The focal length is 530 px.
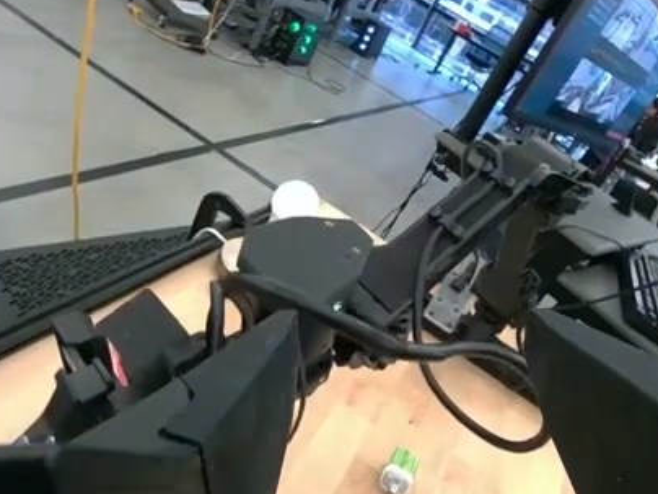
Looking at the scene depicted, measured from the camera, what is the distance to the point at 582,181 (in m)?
0.47

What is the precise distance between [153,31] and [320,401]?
4221mm

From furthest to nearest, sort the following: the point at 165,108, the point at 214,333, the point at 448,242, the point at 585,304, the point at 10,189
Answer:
the point at 165,108 > the point at 10,189 > the point at 585,304 > the point at 448,242 > the point at 214,333

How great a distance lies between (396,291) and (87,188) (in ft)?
6.94

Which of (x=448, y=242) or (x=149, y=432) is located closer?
(x=149, y=432)

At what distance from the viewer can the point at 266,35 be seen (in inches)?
186.72

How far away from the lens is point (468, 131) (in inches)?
48.81

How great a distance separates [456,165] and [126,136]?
78.50 inches

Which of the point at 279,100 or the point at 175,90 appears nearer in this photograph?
the point at 175,90

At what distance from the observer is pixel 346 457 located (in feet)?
1.75

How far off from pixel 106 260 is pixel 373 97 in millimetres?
4456

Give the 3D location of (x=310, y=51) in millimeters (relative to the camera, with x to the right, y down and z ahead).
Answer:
(-173, -1859, 4991)

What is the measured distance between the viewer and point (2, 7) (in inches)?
127.96

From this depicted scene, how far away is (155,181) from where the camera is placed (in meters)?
2.46

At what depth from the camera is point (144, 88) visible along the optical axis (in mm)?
3196

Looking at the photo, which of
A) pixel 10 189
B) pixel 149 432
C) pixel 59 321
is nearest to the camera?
pixel 149 432

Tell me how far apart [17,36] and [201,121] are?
3.562 ft

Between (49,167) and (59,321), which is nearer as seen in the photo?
(59,321)

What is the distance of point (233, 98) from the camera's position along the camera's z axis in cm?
370.2

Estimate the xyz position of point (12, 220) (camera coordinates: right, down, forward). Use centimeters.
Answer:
(-108.7, -9.1, 187.0)

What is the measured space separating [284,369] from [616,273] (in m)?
1.24

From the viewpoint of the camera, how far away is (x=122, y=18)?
4069 mm

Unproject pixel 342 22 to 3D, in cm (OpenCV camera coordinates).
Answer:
(15.2, -238.9, 554.5)
